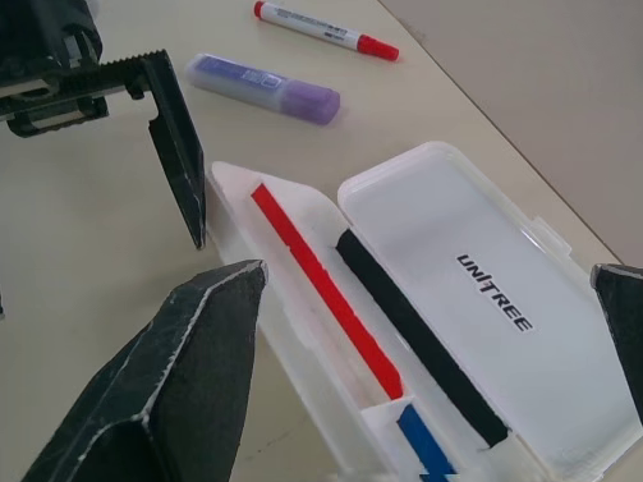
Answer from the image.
**In the real world, how long is the purple marker at (265, 86)?**
About 10.9 cm

**Looking at the picture, what's the actual width of the purple marker at (265, 86)?**
About 2.4 cm

**the depth at the red marker at (325, 28)?**
About 39.4 cm

